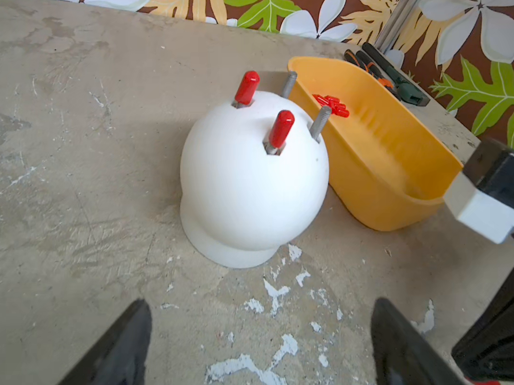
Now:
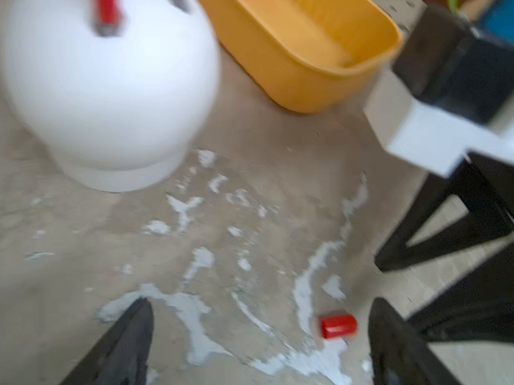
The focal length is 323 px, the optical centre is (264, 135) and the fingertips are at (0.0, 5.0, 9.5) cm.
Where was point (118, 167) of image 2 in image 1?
[237, 246]
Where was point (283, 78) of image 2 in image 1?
[360, 193]
